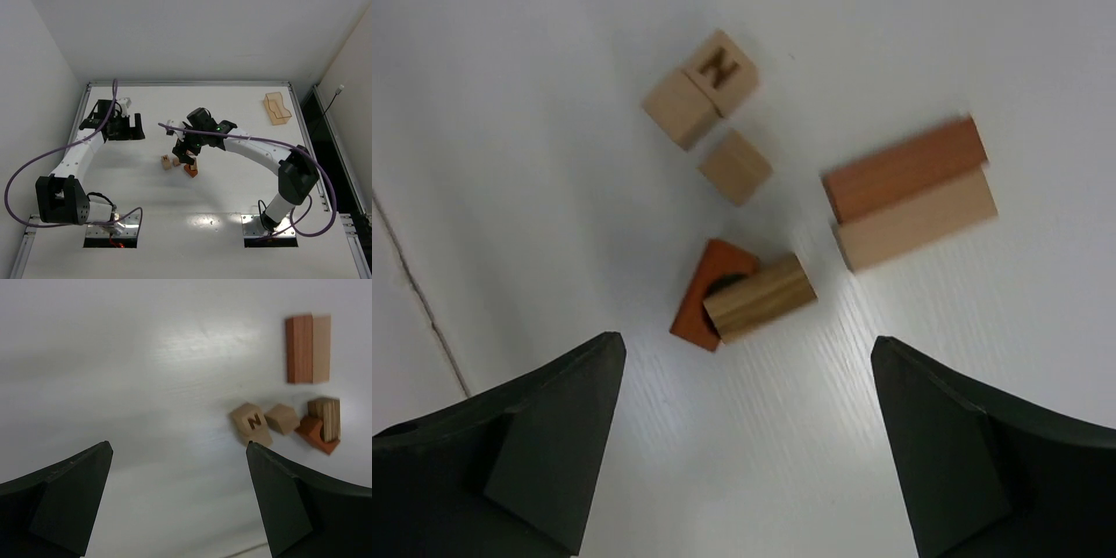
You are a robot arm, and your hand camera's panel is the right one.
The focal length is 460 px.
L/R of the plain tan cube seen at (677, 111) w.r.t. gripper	left
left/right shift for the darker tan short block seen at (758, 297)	7 mm to the right
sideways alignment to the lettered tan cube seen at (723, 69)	11 mm to the left
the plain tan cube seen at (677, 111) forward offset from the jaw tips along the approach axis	152 mm
